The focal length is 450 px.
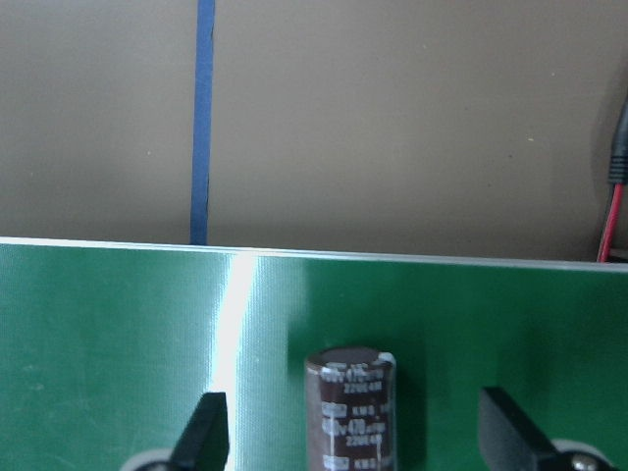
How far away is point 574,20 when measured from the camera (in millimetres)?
211

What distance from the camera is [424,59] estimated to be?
0.743ft

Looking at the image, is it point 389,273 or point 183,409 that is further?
point 183,409

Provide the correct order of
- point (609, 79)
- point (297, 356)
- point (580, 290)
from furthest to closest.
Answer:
point (609, 79), point (297, 356), point (580, 290)

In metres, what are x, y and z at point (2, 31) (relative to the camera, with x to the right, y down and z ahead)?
(-0.199, -0.126, 0.281)

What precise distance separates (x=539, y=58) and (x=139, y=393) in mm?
238

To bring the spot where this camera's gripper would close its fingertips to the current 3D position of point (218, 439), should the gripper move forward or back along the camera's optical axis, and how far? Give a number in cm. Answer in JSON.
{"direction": "back", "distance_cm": 2.7}

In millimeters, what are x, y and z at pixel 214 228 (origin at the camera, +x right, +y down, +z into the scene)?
(-59, -2, 253)

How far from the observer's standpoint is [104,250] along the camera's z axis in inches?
7.71

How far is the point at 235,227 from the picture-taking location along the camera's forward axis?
25.0cm

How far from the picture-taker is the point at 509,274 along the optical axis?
0.532 ft

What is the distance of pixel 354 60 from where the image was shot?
0.234m

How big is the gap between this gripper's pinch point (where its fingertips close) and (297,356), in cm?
3.0

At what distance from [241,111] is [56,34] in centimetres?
13.1

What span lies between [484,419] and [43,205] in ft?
0.883

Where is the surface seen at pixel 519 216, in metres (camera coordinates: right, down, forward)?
(0.096, -0.008, 0.218)

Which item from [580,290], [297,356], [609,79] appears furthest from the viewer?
[609,79]

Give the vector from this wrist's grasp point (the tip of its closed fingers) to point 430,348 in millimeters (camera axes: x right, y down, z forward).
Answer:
(30, -17, 9)

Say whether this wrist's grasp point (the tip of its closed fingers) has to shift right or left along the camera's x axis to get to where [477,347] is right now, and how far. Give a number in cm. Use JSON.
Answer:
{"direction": "right", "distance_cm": 4.7}

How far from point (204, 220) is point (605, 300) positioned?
0.632 feet

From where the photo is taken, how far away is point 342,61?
235 millimetres

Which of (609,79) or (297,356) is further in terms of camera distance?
(609,79)

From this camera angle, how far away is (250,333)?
0.605ft

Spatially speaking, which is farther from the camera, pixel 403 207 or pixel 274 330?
pixel 403 207

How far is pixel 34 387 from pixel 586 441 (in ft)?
0.749

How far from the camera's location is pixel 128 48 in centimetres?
26.2

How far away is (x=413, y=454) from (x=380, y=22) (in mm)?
200
